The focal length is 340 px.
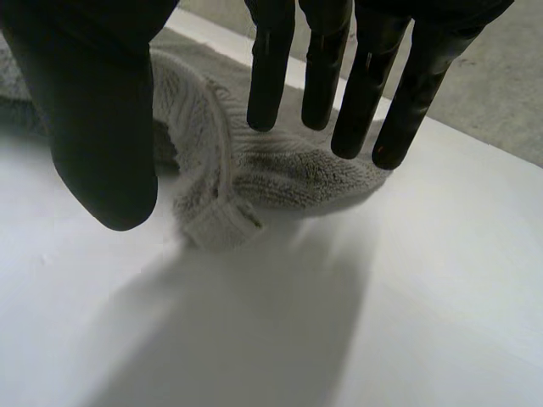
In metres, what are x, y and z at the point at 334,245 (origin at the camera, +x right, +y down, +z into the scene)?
(0.061, 0.041, 0.310)

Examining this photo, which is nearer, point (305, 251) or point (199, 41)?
point (305, 251)

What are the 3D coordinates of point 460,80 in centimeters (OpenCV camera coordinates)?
(34.6, -21.7, 59.8)

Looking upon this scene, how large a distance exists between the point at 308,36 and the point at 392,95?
0.205 m

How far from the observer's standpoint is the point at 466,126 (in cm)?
62.7

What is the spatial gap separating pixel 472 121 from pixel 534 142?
4.26 inches

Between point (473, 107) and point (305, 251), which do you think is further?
point (473, 107)

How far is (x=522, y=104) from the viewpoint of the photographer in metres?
0.577

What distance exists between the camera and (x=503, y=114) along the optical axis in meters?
0.594

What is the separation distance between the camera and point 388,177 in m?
0.423

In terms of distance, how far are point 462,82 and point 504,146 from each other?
0.471 ft

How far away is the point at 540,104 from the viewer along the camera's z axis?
56.7 centimetres

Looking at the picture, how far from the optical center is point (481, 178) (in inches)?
19.33

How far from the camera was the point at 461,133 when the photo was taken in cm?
61.3

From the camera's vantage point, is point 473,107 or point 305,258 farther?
point 473,107

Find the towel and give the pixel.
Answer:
(247,182)

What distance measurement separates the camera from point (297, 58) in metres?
0.689

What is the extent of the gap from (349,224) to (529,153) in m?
0.489
